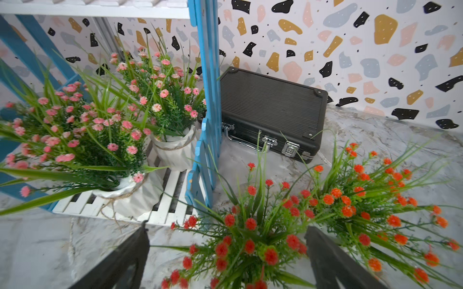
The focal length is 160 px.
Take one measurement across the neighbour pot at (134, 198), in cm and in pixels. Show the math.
True size: about 7.2 cm
Opposite edges: (123, 178), (139, 216)
Size in pixels = sqrt((139 - 123)^2 + (216 - 178)^2) = 41 px
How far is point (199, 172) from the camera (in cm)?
20.3
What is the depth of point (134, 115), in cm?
22.0
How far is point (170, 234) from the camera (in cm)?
28.4
